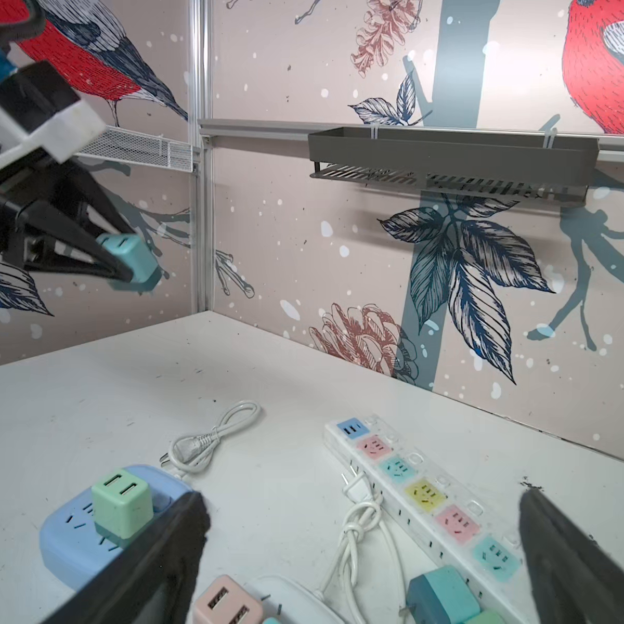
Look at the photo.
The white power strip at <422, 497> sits 31.8 cm from the gripper's fingertips.
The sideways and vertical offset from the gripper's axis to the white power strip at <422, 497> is 6.7 cm right and 25.0 cm down.
